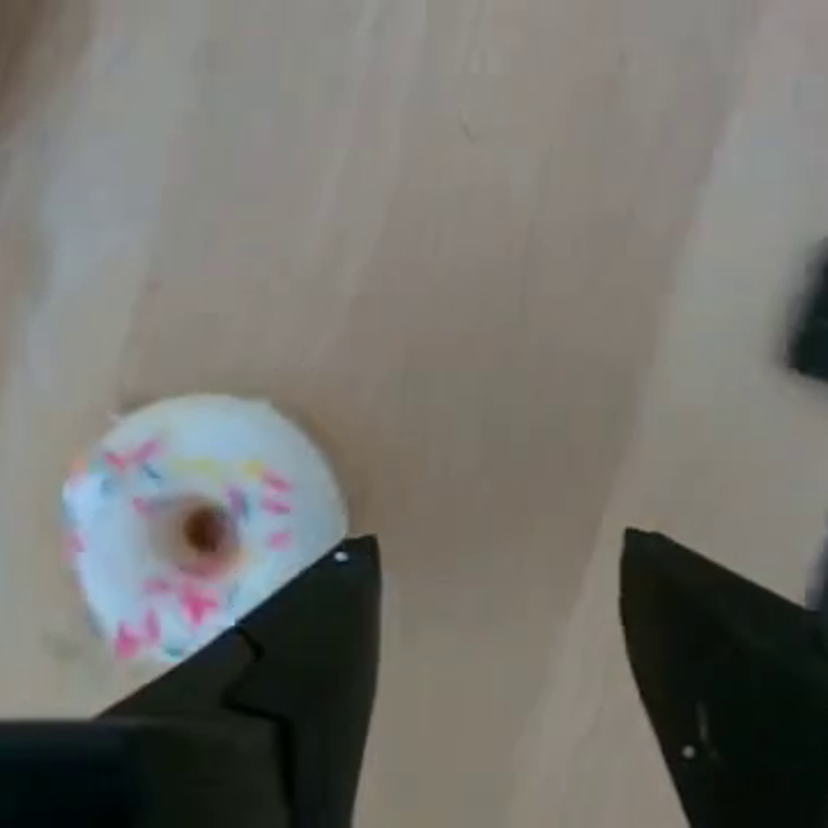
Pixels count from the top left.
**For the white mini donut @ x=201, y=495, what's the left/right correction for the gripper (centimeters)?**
My estimate is 5.4 centimeters to the left.

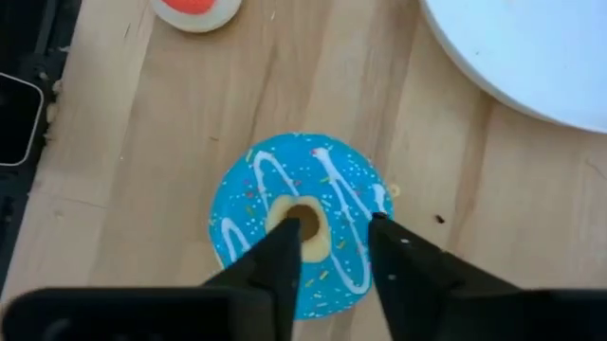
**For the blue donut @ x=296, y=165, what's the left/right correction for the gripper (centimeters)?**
My estimate is 1.4 centimeters to the left.

